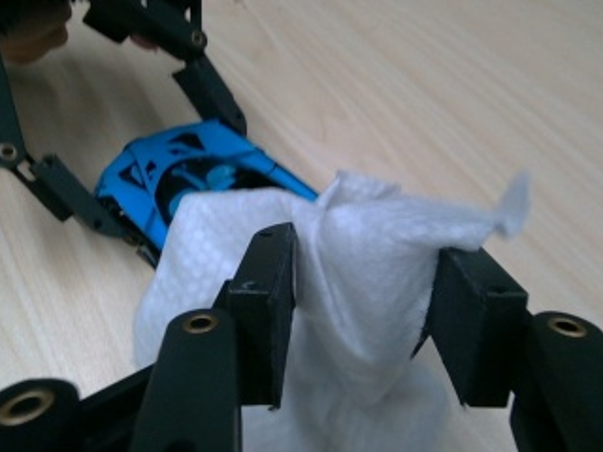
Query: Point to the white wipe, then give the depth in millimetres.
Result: (x=334, y=274), 96 millimeters
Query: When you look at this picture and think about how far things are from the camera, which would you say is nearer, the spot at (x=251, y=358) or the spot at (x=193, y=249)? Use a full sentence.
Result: Looking at the spot at (x=251, y=358) and the spot at (x=193, y=249), the camera sits closer to the spot at (x=251, y=358).
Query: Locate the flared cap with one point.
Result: I don't see a flared cap.
